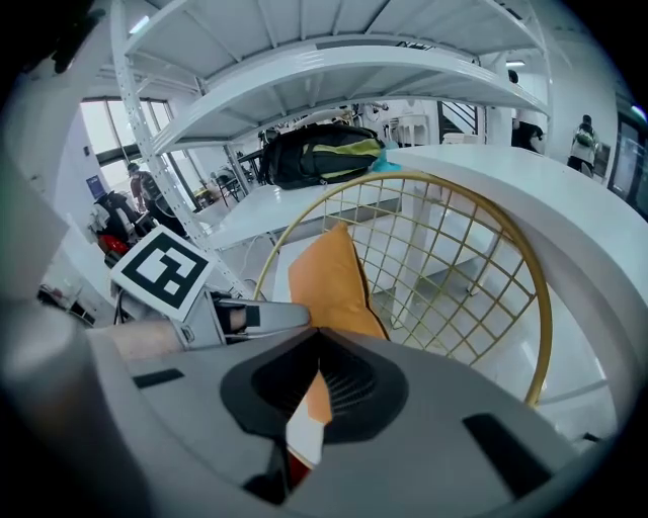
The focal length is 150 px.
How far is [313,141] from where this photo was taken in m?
0.451

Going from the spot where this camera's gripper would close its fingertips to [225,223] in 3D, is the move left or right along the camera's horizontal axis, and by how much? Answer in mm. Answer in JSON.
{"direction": "left", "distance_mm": 360}

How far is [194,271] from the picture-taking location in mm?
98

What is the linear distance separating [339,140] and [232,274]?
0.624 m

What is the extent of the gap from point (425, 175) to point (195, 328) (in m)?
0.297

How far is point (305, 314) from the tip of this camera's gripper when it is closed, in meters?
0.057

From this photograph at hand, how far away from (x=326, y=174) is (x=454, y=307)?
86.5cm

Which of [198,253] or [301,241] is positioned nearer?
[198,253]

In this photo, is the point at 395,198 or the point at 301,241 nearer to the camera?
the point at 395,198

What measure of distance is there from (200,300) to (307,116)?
103.4 cm

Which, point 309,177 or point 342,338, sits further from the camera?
point 309,177

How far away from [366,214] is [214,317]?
110.7cm

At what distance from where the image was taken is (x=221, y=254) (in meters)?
0.499

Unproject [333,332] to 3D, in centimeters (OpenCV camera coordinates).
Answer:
(0.7, 5.2, 9.5)

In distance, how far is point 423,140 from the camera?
2.118 meters

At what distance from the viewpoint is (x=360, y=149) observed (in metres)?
0.427

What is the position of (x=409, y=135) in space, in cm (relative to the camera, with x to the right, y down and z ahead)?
(163.0, -227.4, 224.6)

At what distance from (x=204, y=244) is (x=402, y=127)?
11.976 ft

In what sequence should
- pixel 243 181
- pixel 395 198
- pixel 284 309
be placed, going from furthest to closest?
pixel 243 181, pixel 395 198, pixel 284 309

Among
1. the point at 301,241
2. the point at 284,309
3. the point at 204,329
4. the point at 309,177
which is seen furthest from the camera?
the point at 301,241

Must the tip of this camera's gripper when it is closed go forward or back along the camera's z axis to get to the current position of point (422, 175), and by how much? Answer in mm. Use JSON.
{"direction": "forward", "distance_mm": 75}

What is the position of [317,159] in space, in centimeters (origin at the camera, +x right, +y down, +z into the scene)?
(-2.1, -30.7, 44.8)

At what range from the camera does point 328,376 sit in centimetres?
9.2

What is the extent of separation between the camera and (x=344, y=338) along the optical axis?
8.7cm

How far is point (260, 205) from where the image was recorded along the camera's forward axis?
1.754ft

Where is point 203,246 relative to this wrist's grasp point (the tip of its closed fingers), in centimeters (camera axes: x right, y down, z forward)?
(-41.3, -8.1, 34.5)

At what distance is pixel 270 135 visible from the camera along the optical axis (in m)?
2.890
